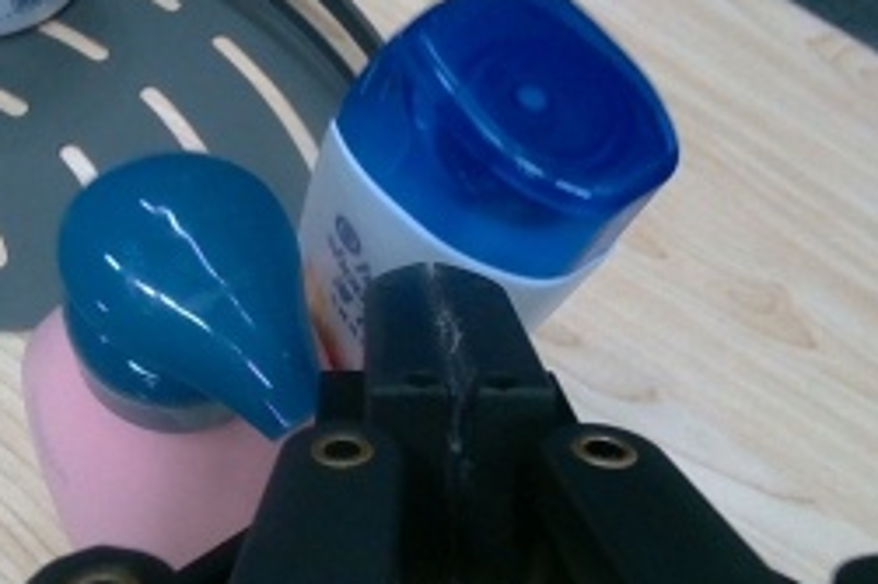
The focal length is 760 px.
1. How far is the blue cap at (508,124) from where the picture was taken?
It's about 103 mm away.
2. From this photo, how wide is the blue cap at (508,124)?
Close to 41 mm.
